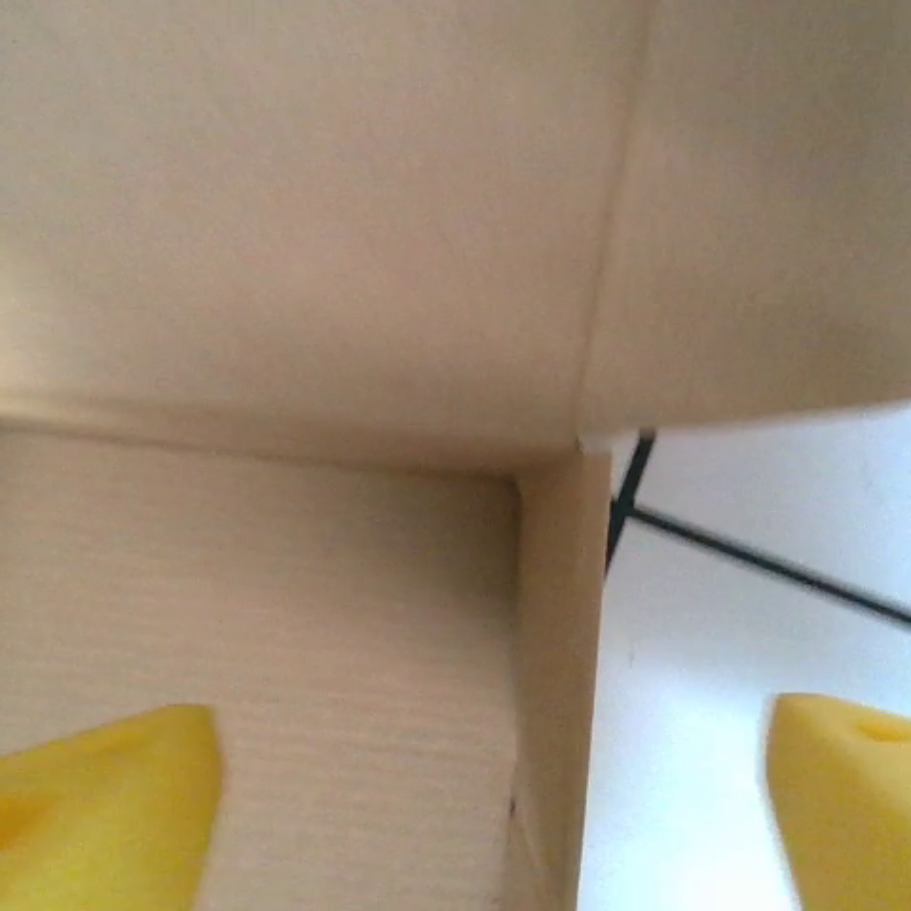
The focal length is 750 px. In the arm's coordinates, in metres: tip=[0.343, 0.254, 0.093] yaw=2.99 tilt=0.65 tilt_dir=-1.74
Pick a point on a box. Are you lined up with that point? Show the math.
Box: pixel (276, 298)
Spot straight below the gripper: (482, 681)
Gap right in the image ≈ -0.029 m
Gap up in the image ≈ 0.059 m
Image right, in the arm's axes = (cos(yaw), sin(yaw)) = (cos(2.99), sin(2.99)) = (-0.989, 0.151)
Image up, in the arm's axes = (-sin(yaw), cos(yaw)) = (-0.151, -0.989)
Move = gap right × image right + gap up × image up = -0.029 × (-0.989, 0.151) + 0.059 × (-0.151, -0.989) = (0.020, -0.063) m
Target = tip + move = (0.343, 0.254) + (0.020, -0.063) = (0.363, 0.191) m
Length of the move = √(0.020² + (-0.063)²) = 0.066 m
Lined up (within 0.02 m)? 0.066 ≥ 0.02, so no
